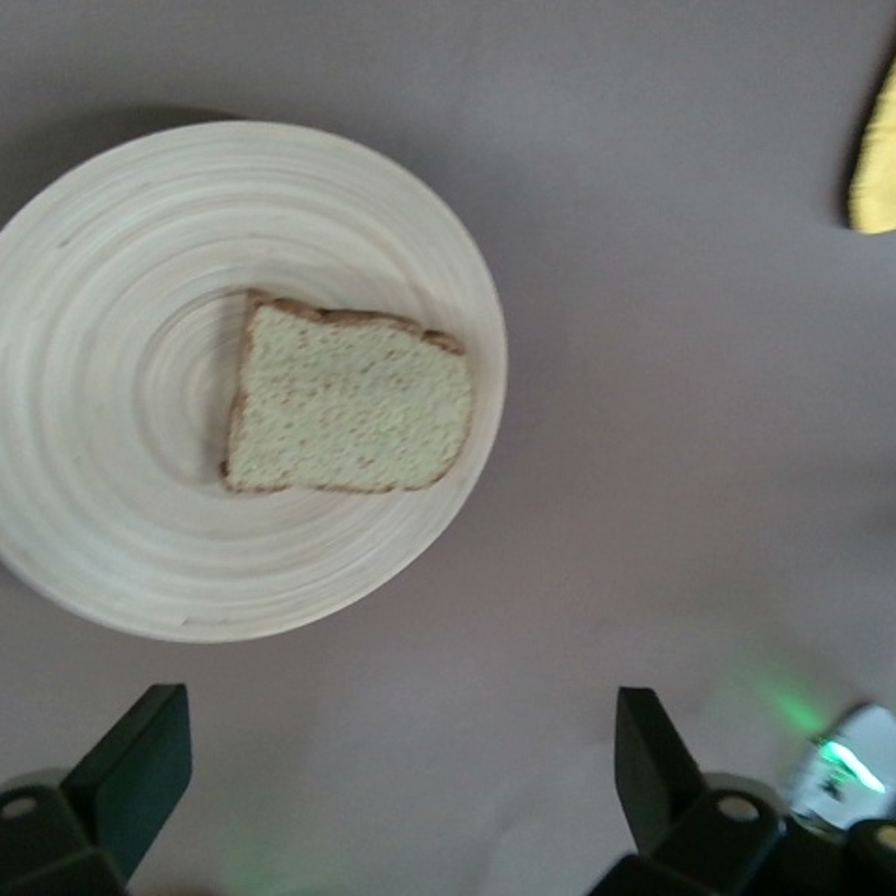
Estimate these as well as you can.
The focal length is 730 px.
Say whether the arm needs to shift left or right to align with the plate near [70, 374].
left

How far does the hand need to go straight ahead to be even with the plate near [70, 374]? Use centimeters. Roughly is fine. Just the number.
21

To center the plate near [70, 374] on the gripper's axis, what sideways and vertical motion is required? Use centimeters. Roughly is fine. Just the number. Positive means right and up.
(-18, 9)

